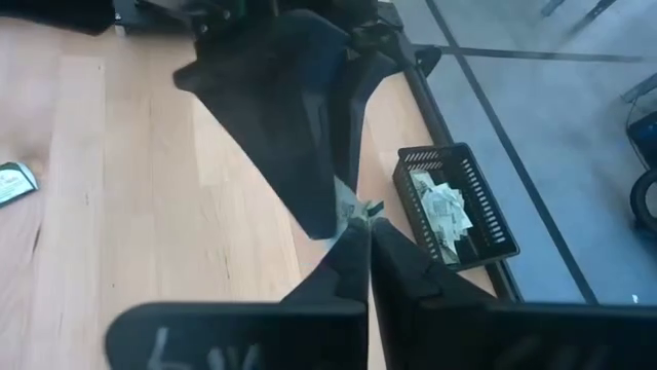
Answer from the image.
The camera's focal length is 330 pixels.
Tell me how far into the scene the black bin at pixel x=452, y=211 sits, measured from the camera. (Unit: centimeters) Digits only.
39.6
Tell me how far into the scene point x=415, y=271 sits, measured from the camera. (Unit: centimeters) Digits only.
7.1
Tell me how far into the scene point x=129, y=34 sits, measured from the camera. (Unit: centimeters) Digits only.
43.8
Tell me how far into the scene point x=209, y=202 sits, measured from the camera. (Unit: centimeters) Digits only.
36.7
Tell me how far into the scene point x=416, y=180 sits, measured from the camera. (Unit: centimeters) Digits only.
42.5
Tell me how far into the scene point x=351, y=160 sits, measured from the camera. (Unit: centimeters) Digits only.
14.3
